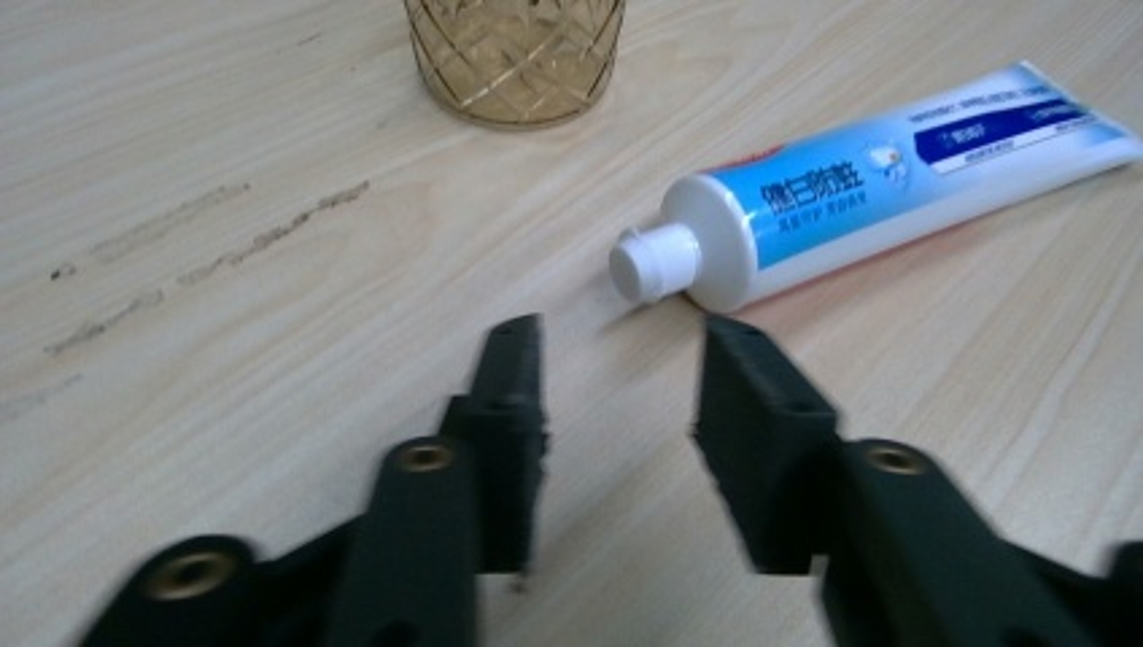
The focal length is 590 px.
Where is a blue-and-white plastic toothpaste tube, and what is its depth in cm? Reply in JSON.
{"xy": [863, 190], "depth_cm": 15.4}
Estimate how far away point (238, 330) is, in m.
0.155
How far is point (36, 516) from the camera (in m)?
0.128
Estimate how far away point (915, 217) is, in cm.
16.4
